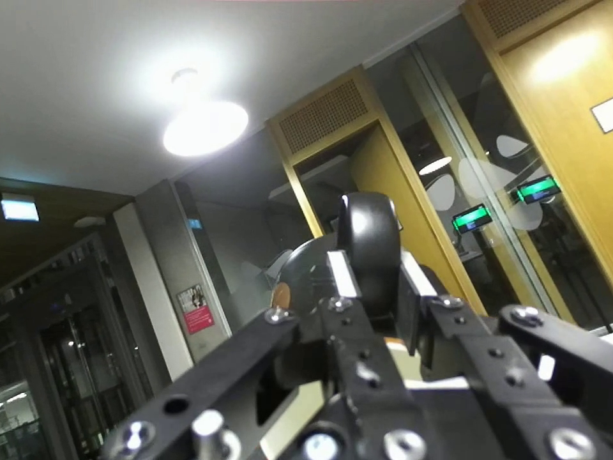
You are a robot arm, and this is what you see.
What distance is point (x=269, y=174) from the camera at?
519.3 cm
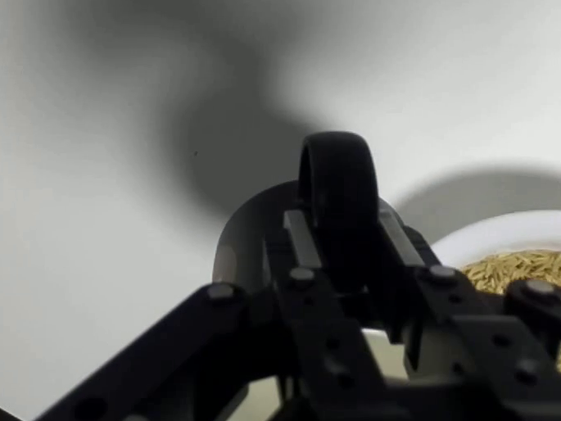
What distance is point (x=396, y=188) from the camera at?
30.8 cm
